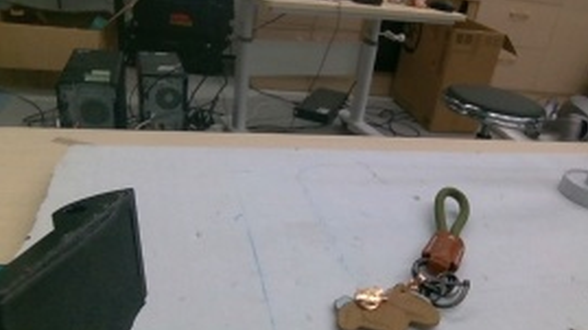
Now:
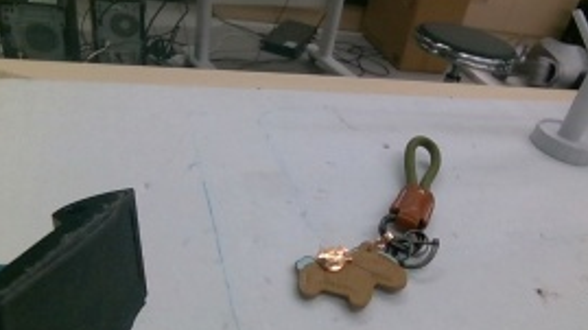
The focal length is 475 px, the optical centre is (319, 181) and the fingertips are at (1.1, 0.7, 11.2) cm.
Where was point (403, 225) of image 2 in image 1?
[434, 268]
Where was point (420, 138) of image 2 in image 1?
[449, 189]
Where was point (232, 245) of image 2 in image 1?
[276, 287]
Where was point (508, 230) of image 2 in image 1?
[538, 273]
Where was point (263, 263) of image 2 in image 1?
[304, 302]
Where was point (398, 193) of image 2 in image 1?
[429, 239]
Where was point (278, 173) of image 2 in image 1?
[316, 223]
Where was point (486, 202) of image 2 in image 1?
[516, 247]
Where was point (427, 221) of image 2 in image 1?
[458, 265]
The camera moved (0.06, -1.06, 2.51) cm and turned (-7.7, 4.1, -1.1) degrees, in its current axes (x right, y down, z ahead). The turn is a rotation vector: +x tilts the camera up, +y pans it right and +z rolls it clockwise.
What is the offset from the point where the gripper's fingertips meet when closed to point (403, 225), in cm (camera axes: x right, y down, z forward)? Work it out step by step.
Same point in image 1: (434, 268)
Lens distortion: small
Corrected for the turn = (434, 268) rotated by (7.7, -4.1, 1.1) degrees = (396, 204)
Parallax in y = 204 - 225 = -21 px
Pixels from centre = 204 - 181 = 23 px
Depth = (focal length * move down - pixels from centre * move ahead) / parallax = (475 * (-1.06) - 23 * 2.51) / (-21) = (-503.5 - 57.73) / (-21) = -561.23 / (-21) = 26.7 cm
Right of the camera = (x - centre x) * depth / focal length = (403 - 319) * 26.7 / 475 = 4.7 cm
Down from the camera = (y - centre y) * depth / focal length = (225 - 181) * 26.7 / 475 = 2.5 cm
From the fingertips = (right, down, depth) - fingertips = (4.7, 2.5, 26.7) - (1.1, 0.7, 11.2) = (3.6, 1.8, 15.5) cm
Would the fingertips close on that exact spot? no
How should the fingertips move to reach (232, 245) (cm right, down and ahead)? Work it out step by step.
Same point in image 1: (276, 287)
Lens distortion: small
Corrected for the turn = (276, 287) rotated by (7.7, -4.1, 1.1) degrees = (241, 221)
Parallax in y = 221 - 245 = -24 px
Pixels from centre = 221 - 181 = 40 px
Depth = (focal length * move down - pixels from centre * move ahead) / parallax = (475 * (-1.06) - 40 * 2.51) / (-24) = (-503.5 - 100.4) / (-24) = -603.9 / (-24) = 25.2 cm
Right of the camera = (x - centre x) * depth / focal length = (232 - 319) * 25.2 / 475 = -4.6 cm
Down from the camera = (y - centre y) * depth / focal length = (245 - 181) * 25.2 / 475 = 3.4 cm
From the fingertips = (right, down, depth) - fingertips = (-4.6, 3.4, 25.2) - (1.1, 0.7, 11.2) = (-5.7, 2.7, 14.0) cm
Would the fingertips close on that exact spot? no
